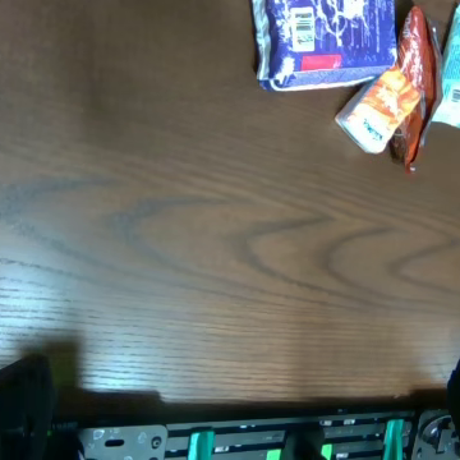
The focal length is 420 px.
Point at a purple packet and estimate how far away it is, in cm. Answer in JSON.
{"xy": [327, 38], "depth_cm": 34.7}
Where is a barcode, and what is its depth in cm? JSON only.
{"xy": [304, 18], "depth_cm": 33.8}
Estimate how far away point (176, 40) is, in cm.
35.1
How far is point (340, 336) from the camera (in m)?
0.462
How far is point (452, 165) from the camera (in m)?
0.501
